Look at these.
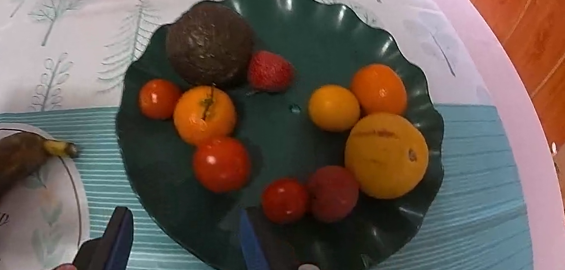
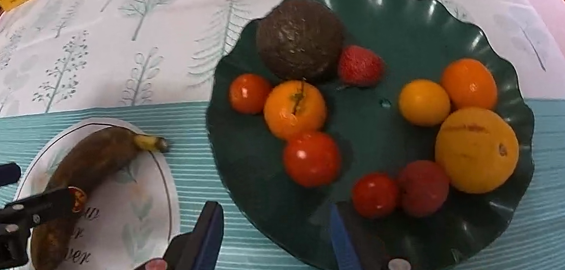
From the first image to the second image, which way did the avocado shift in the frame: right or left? right
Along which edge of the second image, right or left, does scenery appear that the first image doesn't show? left
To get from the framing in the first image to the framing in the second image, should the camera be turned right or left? left
